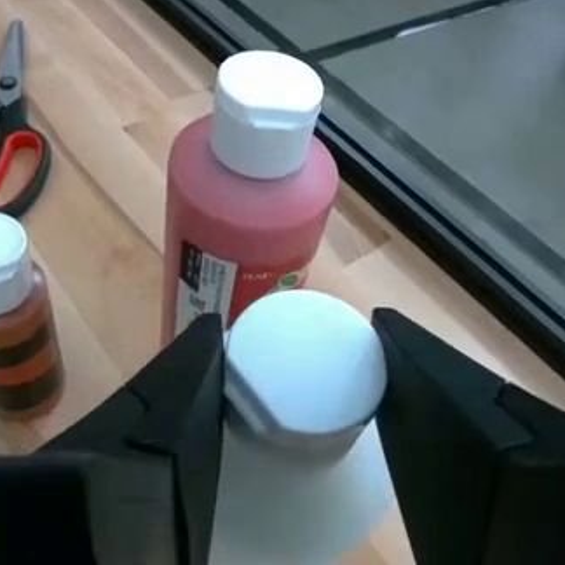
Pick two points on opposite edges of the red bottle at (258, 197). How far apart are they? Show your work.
Real size: about 4.7 cm
Opposite edges: (168, 194), (334, 200)
Size in pixels = sqrt((334 - 168)^2 + (200 - 194)^2) = 166 px
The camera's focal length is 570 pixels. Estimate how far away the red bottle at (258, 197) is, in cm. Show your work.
Depth = focal length * real size / size in pixels = 570 * 4.7 / 166 = 16.1 cm
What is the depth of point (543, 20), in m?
2.565
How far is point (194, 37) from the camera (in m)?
0.440
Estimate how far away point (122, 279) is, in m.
0.294
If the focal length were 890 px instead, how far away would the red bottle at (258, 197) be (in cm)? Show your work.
Depth = focal length * real size / size in pixels = 890 * 4.7 / 166 = 25.2 cm
